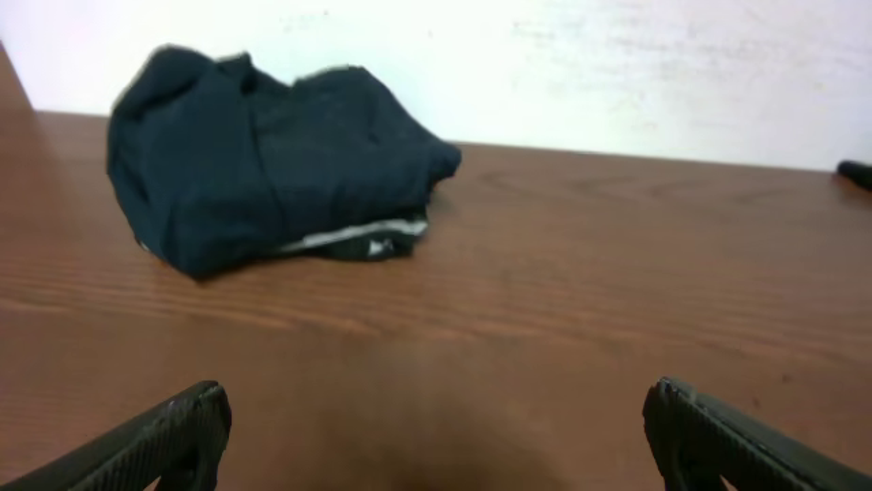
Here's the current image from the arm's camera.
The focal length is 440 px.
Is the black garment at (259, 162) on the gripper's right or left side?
Left.
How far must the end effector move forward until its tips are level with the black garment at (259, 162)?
23.6 centimetres.
